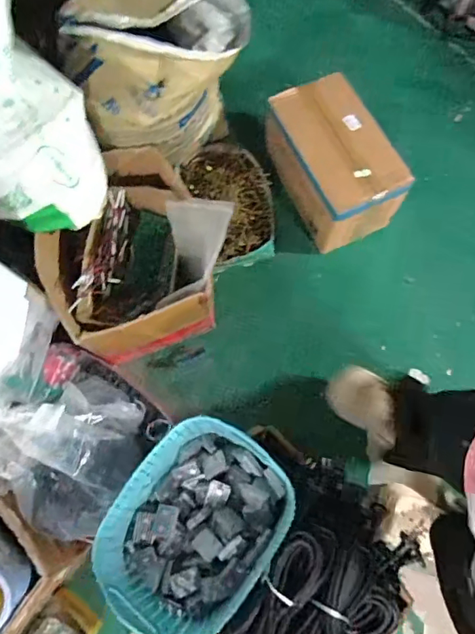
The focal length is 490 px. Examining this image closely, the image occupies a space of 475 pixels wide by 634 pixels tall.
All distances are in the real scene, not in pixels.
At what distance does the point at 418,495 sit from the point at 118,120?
3.268 feet

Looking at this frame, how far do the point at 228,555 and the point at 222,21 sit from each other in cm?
99.8

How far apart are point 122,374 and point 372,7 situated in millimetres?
1310

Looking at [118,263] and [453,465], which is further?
[118,263]

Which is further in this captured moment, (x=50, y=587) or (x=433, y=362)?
(x=433, y=362)

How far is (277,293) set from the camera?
123.2 centimetres

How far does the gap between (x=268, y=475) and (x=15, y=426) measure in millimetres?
442

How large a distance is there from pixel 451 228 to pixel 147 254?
77.5 cm

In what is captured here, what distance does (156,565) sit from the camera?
796 mm

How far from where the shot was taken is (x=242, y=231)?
3.813ft

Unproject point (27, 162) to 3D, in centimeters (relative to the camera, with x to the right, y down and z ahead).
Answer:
(-37.4, -27.7, 85.5)

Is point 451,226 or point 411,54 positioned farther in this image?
point 411,54

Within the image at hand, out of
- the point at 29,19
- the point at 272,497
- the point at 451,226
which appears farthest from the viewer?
the point at 451,226

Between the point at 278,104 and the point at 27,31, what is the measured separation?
624 millimetres

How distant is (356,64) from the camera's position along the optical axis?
4.736ft

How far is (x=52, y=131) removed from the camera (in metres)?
0.856

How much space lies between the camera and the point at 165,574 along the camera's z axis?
79.3cm

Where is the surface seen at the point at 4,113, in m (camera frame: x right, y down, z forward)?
(-0.318, -0.280, 0.649)

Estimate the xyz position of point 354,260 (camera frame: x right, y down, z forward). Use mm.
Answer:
(296, -148, 1242)

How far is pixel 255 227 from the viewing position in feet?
3.813

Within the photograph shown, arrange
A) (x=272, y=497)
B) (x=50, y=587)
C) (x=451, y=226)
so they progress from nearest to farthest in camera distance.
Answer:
(x=272, y=497) → (x=50, y=587) → (x=451, y=226)

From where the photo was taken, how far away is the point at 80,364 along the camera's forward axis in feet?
3.589

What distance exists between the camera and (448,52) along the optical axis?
1.398 meters
